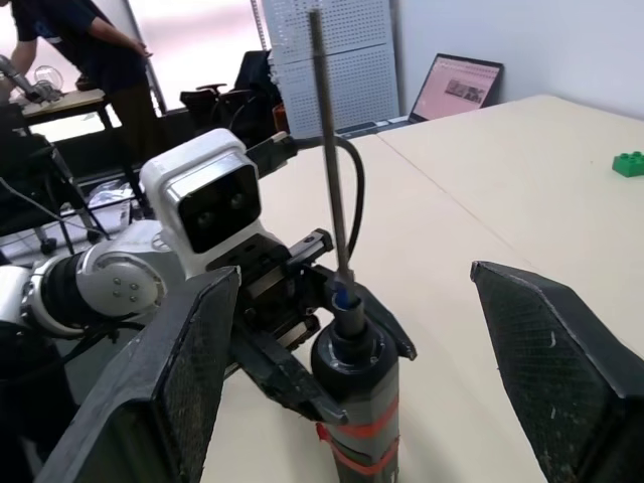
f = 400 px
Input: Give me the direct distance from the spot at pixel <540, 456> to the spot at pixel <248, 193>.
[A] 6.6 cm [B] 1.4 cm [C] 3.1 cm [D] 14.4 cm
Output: [D] 14.4 cm
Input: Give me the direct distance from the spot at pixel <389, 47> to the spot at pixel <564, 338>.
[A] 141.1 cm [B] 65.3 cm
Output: [A] 141.1 cm
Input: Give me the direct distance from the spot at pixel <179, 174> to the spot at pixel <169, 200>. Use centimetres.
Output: 1.4 cm.
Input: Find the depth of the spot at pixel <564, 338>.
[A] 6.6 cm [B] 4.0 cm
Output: [A] 6.6 cm
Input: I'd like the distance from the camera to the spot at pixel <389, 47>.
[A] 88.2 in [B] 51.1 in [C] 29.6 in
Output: [B] 51.1 in
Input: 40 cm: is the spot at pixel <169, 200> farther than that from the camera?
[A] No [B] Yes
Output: [A] No
